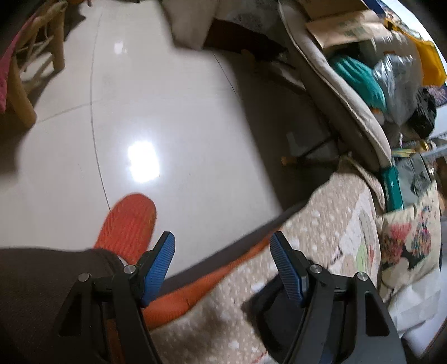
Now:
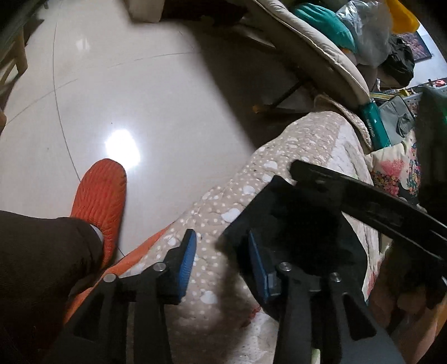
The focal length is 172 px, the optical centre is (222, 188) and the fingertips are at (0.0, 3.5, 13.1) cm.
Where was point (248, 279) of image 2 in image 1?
[262, 333]
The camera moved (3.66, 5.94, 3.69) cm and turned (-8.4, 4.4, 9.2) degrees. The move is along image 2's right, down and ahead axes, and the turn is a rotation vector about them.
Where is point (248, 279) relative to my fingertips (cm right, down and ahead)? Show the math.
Same point in image 1: (262, 333)
Lens distortion: too large to triangulate
Depth ≈ 12.9 cm
Right of the camera ≈ 2.1 cm
Down from the camera ≈ 7.6 cm
From the fingertips = (right, down, depth) − fingertips = (2.1, 7.6, 12.9) − (0.0, 3.5, 13.1) = (2.1, 4.1, -0.2) cm
Between the fingers? no
